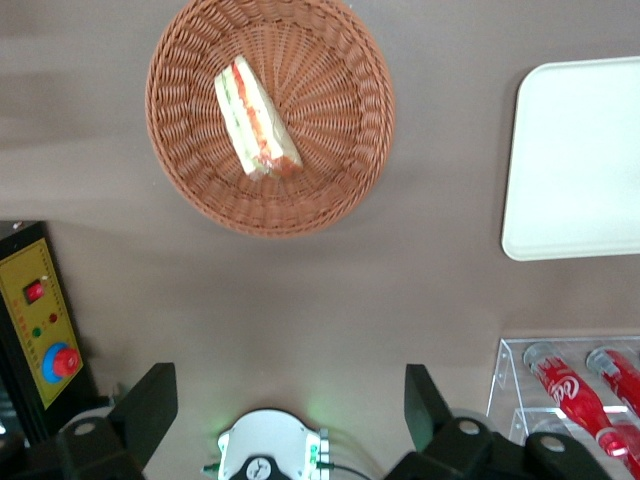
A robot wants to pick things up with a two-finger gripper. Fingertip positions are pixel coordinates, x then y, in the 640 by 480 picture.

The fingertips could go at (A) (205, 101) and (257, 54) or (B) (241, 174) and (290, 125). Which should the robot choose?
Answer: B

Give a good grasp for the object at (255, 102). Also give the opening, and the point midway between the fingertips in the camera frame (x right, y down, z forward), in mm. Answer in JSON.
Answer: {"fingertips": [[222, 156], [290, 116]], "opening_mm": 88, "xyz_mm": [-73, -118, 421]}

